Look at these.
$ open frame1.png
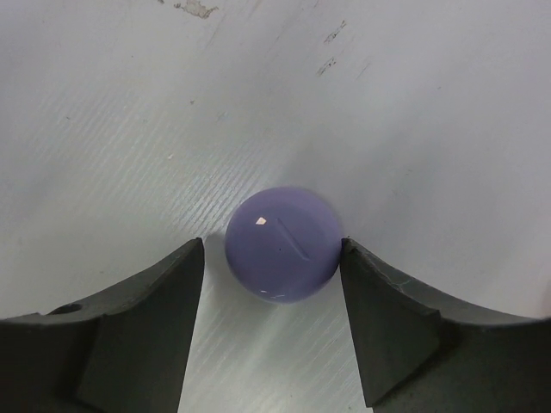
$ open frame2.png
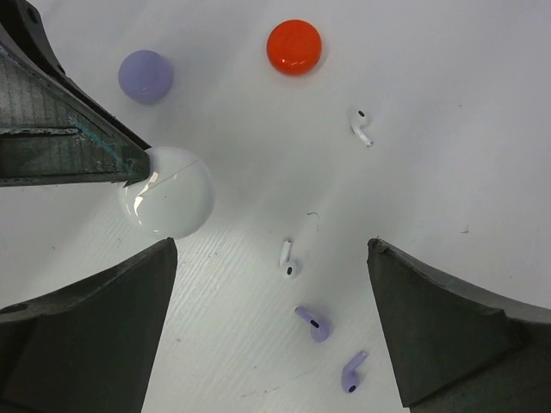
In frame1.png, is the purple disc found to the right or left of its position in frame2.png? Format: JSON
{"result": "right"}

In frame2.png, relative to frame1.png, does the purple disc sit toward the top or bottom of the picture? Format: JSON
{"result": "top"}

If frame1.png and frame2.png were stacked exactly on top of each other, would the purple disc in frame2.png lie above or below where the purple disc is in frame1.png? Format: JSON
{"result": "above"}

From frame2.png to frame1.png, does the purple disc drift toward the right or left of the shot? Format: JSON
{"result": "right"}

